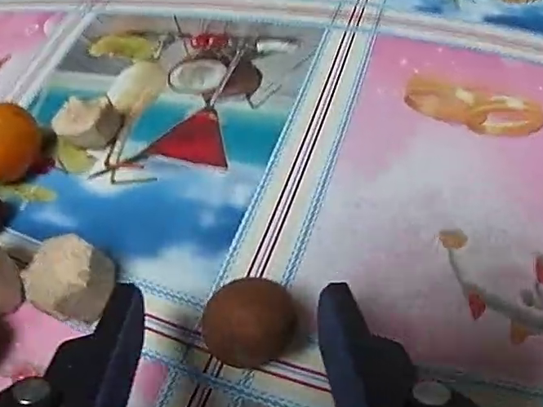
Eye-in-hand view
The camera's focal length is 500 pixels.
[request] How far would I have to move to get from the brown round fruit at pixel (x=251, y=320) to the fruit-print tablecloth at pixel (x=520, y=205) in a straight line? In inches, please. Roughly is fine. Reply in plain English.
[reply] From the brown round fruit at pixel (x=251, y=320) to the fruit-print tablecloth at pixel (x=520, y=205) it is 4 in.
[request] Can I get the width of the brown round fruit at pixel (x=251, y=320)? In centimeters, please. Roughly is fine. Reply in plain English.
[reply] The real width of the brown round fruit at pixel (x=251, y=320) is roughly 3 cm.
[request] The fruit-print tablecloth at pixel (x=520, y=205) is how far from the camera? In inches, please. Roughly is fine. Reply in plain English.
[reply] The fruit-print tablecloth at pixel (x=520, y=205) appears at a camera distance of 5 in.
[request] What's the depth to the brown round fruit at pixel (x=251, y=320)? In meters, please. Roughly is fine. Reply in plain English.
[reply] The brown round fruit at pixel (x=251, y=320) sits 0.12 m from the camera.
